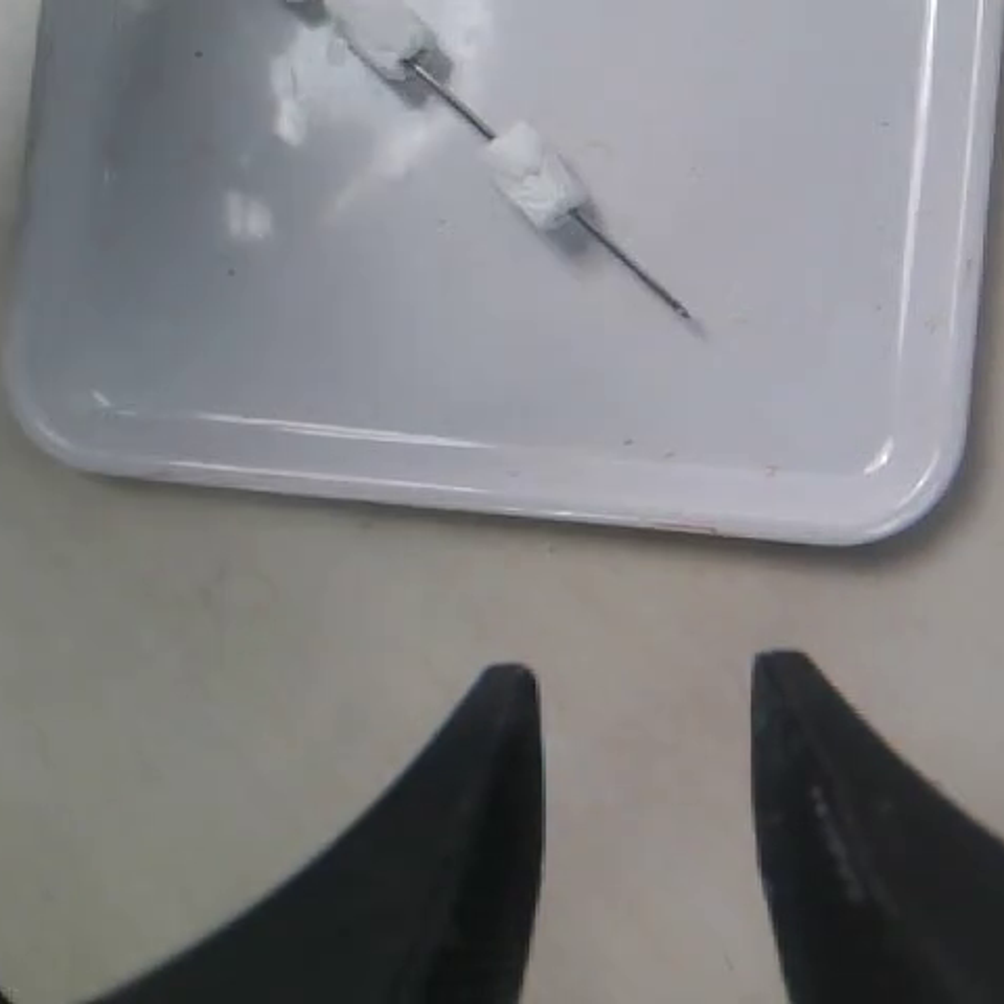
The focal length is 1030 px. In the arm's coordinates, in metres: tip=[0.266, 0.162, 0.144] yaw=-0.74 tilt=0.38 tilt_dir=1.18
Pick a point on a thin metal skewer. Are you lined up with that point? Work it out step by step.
Thin metal skewer: at (436, 84)
Spot straight below the gripper: (708, 587)
Offset right in the image: about -0.078 m
Offset up in the image: about 0.136 m
Image right, in the arm's axes = (cos(yaw), sin(yaw)) = (cos(-0.74), sin(-0.74)) = (0.738, -0.674)
Image up, in the arm's axes = (-sin(yaw), cos(yaw)) = (0.674, 0.738)
Move = offset right * image right + offset up * image up = -0.078 * (0.738, -0.674) + 0.136 * (0.674, 0.738) = (0.034, 0.153) m
New position = tip + move = (0.266, 0.162) + (0.034, 0.153) = (0.300, 0.315) m
Length of the move = sqrt(0.034^2 + 0.153^2) = 0.157 m
Lined up (within 0.02 m)? 0.157 >= 0.02, so no
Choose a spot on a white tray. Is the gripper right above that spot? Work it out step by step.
White tray: at (283, 293)
Spot straight below the gripper: (708, 587)
Offset right in the image: about -0.120 m
Offset up in the image: about 0.078 m
Image right, in the arm's axes = (cos(yaw), sin(yaw)) = (cos(-0.74), sin(-0.74)) = (0.738, -0.674)
Image up, in the arm's axes = (-sin(yaw), cos(yaw)) = (0.674, 0.738)
Move = offset right * image right + offset up * image up = -0.120 * (0.738, -0.674) + 0.078 * (0.674, 0.738) = (-0.036, 0.138) m
New position = tip + move = (0.266, 0.162) + (-0.036, 0.138) = (0.230, 0.300) m
Length of the move = sqrt((-0.036)^2 + 0.138^2) = 0.143 m
Lined up (within 0.02 m)? 0.143 >= 0.02, so no
